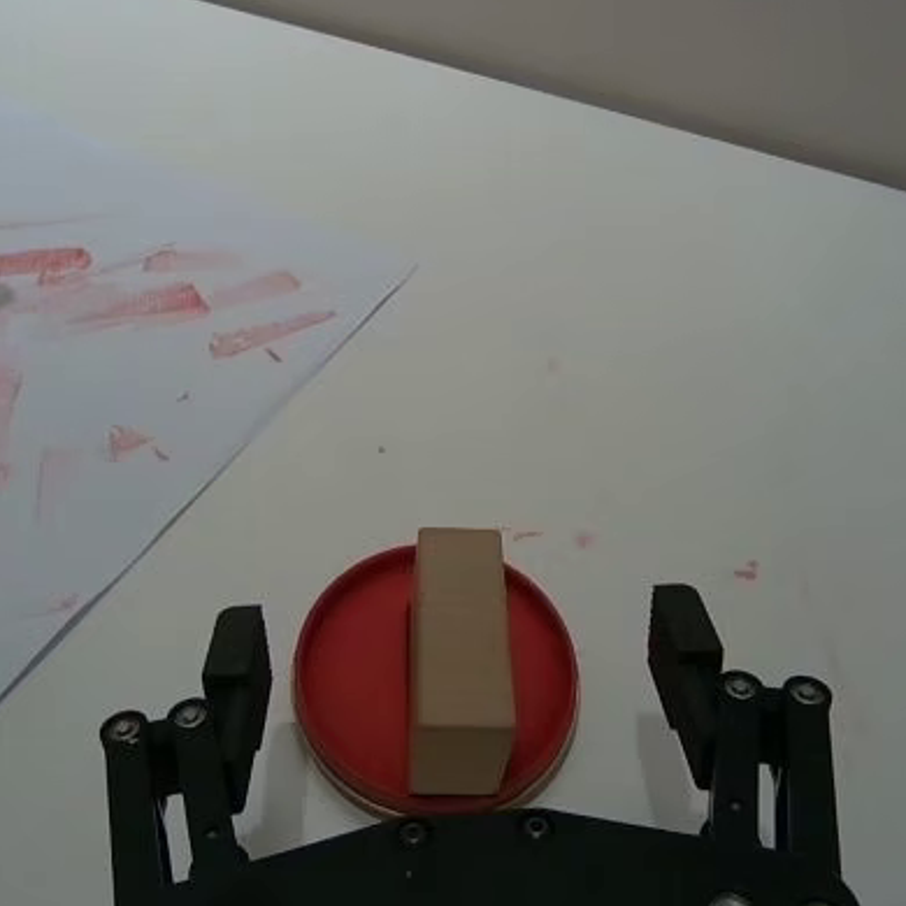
[request] From this vantage point, how far off is the stamp at [458, 656]? [centimetres]
[reply] about 18.0 centimetres
[request] Estimate the stamp at [458, 656]'s real width, not how big it looks in the image. [centimetres]
[reply] about 2.0 centimetres
[request] Can you estimate how long the stamp at [458, 656] is? [centimetres]
[reply] about 5.5 centimetres
